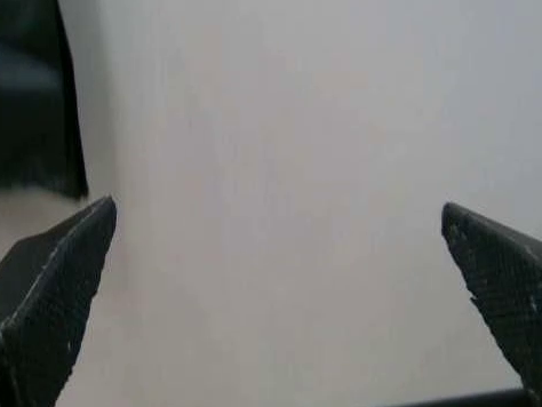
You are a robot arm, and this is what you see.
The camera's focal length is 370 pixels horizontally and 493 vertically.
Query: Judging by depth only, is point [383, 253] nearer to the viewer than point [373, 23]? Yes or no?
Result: no
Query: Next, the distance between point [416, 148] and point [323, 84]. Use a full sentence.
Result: Measured point to point, point [416, 148] and point [323, 84] are 146 mm apart.
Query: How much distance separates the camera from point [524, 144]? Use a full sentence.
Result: Point [524, 144] has a depth from the camera of 530 mm.
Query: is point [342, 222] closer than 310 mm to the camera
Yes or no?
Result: no
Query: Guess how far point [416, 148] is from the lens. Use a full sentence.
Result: Seen from the camera, point [416, 148] lies at a depth of 515 mm.
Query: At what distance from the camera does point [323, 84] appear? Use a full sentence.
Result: The range from the camera to point [323, 84] is 479 mm.
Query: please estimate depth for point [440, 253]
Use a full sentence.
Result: Point [440, 253] appears at a camera distance of 561 mm.
